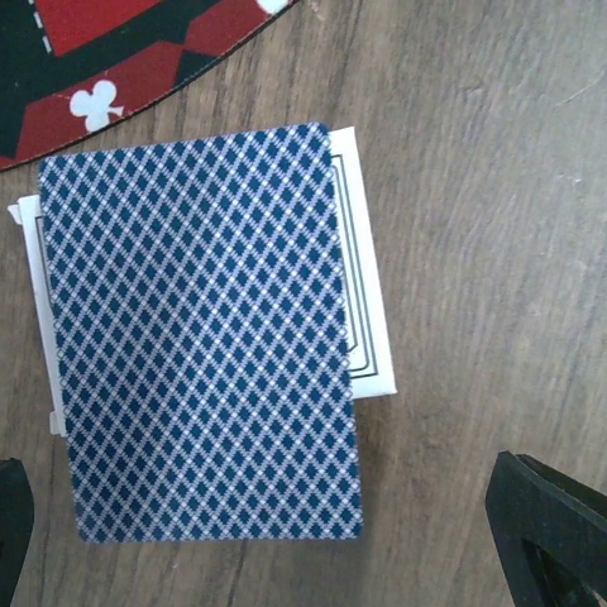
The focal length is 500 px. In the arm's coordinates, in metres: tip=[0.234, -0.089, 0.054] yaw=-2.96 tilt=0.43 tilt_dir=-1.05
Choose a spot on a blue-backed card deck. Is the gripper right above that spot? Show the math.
Blue-backed card deck: at (204, 354)
Going straight down, the gripper lands at: (267, 473)
Offset right in the image ≈ -0.013 m
Offset up in the image ≈ 0.025 m
Image right, in the arm's axes = (cos(yaw), sin(yaw)) = (cos(-2.96), sin(-2.96)) = (-0.984, -0.181)
Image up, in the arm's axes = (-sin(yaw), cos(yaw)) = (0.181, -0.984)
Move = offset right × image right + offset up × image up = -0.013 × (-0.984, -0.181) + 0.025 × (0.181, -0.984) = (0.017, -0.022) m
New position = tip + move = (0.234, -0.089) + (0.017, -0.022) = (0.251, -0.111) m
Distance to move = √(0.017² + (-0.022)²) = 0.028 m
Lined up (within 0.02 m)? 0.028 ≥ 0.02, so no
